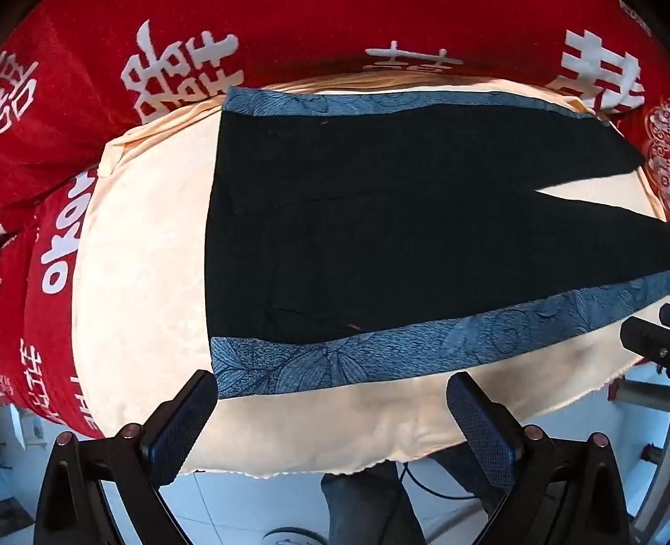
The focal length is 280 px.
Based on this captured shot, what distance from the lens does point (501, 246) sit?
25.5 cm

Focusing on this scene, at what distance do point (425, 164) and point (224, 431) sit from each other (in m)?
0.36

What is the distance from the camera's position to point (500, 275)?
0.25 metres

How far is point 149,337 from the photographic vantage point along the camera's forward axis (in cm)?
25.5

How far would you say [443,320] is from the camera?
0.24 m

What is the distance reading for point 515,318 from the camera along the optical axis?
0.23 m

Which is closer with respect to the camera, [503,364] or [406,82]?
[503,364]

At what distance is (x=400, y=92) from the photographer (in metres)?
0.35

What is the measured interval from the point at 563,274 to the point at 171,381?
45.5 centimetres

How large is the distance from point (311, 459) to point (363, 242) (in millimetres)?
219

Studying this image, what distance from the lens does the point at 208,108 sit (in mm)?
354

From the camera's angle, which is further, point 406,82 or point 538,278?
point 406,82

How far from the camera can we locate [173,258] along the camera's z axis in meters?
0.28

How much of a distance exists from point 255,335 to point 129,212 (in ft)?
0.92

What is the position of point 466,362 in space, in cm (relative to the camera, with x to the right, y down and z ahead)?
(12.7, 8.4, 23.2)

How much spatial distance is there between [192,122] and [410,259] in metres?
0.39

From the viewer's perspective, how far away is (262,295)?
0.24 m

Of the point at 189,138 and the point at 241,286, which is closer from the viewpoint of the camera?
the point at 241,286

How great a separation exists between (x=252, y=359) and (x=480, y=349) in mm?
213

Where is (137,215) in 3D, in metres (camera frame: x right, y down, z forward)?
(-0.273, -0.085, 0.306)

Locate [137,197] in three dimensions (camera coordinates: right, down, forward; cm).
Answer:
(-28.7, -11.5, 31.6)
